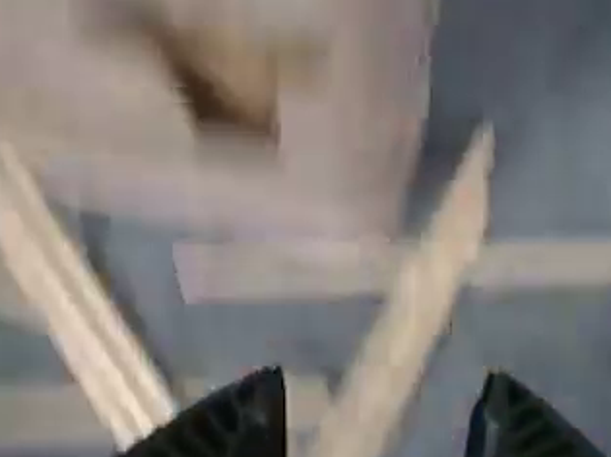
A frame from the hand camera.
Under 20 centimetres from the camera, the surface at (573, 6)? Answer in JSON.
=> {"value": false}
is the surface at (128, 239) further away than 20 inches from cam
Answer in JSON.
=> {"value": false}
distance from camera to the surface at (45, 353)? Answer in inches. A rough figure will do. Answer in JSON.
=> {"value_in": 11}
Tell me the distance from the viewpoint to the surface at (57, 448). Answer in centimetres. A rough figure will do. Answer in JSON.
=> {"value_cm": 26}
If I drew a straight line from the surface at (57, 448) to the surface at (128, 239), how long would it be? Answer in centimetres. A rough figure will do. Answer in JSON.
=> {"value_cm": 7}
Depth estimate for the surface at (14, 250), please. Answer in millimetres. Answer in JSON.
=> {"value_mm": 276}
